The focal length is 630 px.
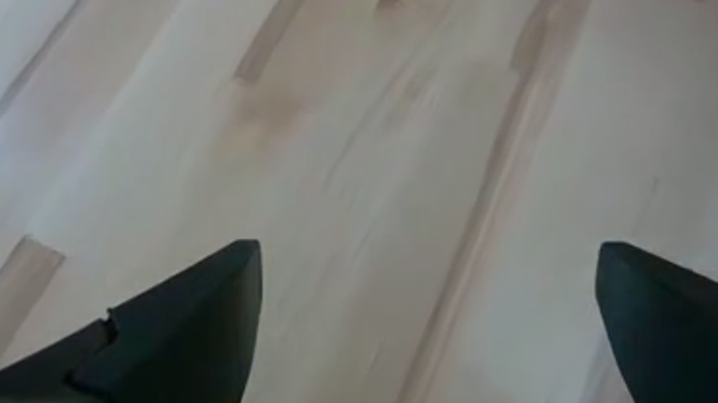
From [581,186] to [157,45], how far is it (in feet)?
0.639

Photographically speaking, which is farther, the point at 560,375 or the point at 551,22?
the point at 551,22

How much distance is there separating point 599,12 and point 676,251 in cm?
10.8

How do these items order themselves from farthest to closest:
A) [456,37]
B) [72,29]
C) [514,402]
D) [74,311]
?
[72,29]
[456,37]
[74,311]
[514,402]

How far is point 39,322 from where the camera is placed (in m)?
0.246

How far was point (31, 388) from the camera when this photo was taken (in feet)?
0.198

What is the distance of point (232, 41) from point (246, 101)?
0.032 metres

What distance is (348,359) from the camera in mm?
228

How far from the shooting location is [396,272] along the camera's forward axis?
0.236 metres

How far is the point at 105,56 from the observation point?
284 mm

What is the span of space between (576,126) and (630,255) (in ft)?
0.522

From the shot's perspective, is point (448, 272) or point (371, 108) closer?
point (448, 272)

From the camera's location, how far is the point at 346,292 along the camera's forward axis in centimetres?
23.6

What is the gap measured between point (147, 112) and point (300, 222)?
87mm

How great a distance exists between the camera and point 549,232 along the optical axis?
0.769 feet

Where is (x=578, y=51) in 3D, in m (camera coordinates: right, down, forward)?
(0.093, -0.064, 0.258)

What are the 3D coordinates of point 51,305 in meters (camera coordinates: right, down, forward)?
(-0.119, 0.040, 0.247)

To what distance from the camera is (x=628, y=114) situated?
0.808 ft

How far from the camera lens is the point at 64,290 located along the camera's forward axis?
0.815ft

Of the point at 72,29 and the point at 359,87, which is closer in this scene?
the point at 359,87

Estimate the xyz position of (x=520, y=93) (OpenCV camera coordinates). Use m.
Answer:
(0.067, -0.045, 0.255)

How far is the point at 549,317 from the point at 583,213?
0.042 metres

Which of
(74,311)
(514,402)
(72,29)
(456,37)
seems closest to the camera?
(514,402)
